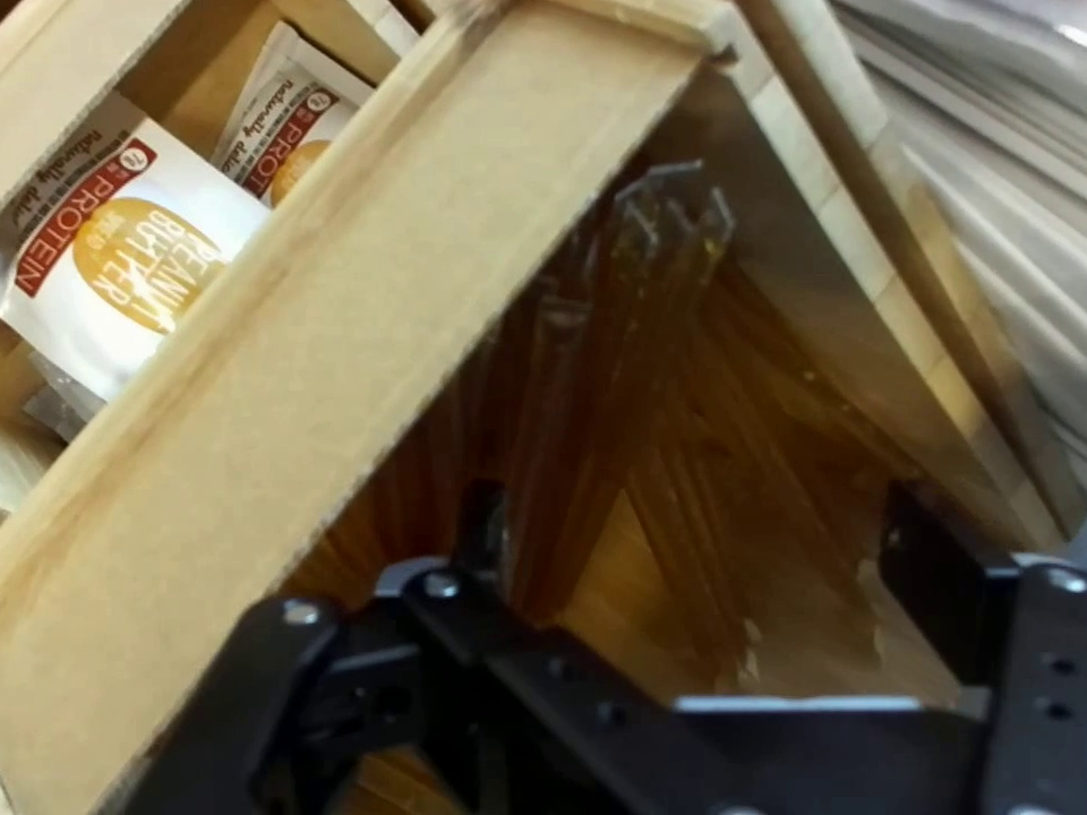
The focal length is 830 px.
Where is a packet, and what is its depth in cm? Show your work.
Location: (126, 224)
Edges: (25, 340), (187, 148)
Size in the image = sqrt((187 - 25)**2 + (340 - 148)**2) = 251 px
True size ~ 6.8 cm
Distance = focal length * true size / size in the image = 830 * 6.8 / 251 = 22.5 cm
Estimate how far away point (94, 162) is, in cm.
22.2
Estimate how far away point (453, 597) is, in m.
0.116
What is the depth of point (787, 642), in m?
0.223
